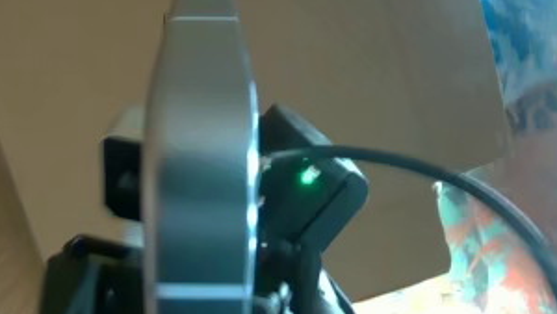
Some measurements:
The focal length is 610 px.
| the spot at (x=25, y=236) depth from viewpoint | 896 millimeters |
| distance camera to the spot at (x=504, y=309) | 2505 millimeters |
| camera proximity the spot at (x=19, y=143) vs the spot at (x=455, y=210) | The spot at (x=19, y=143) |
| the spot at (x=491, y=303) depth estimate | 2501 millimeters |
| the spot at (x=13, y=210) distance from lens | 885 millimeters |
